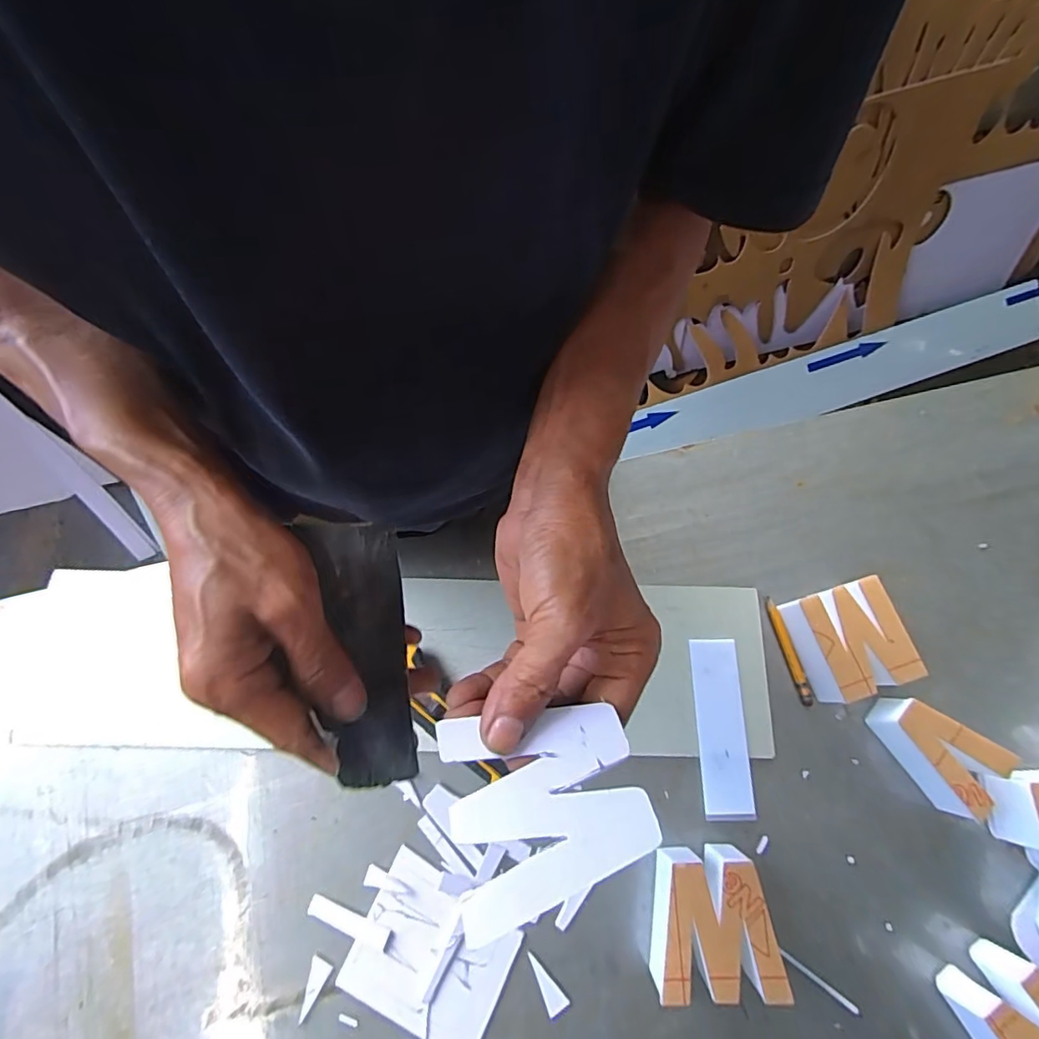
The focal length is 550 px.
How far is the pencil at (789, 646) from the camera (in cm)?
46.4
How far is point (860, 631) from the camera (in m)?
0.426
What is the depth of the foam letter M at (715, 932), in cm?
38.9
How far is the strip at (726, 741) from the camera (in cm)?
44.4
